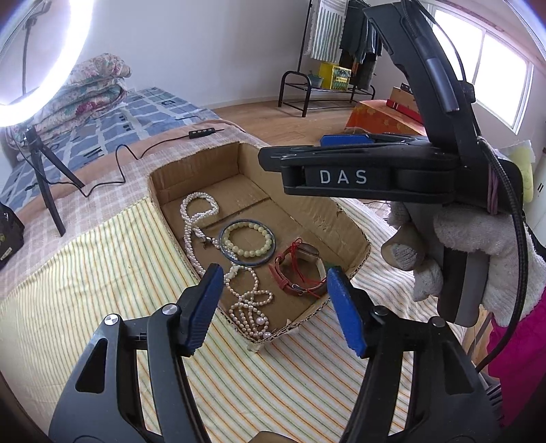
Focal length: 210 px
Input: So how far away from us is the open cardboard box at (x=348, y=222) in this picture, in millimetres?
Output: Approximately 228 millimetres.
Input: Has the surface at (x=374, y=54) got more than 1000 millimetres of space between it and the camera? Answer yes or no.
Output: Yes.
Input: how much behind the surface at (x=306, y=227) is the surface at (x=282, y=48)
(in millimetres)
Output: Approximately 1257 millimetres.
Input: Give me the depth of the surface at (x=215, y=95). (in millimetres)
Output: Approximately 1507 millimetres.
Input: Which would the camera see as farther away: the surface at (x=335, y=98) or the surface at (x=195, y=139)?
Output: The surface at (x=335, y=98).
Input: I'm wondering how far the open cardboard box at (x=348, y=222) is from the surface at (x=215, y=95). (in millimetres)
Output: Approximately 1725 millimetres.
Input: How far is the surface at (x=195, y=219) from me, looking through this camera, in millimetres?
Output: Approximately 249 millimetres.
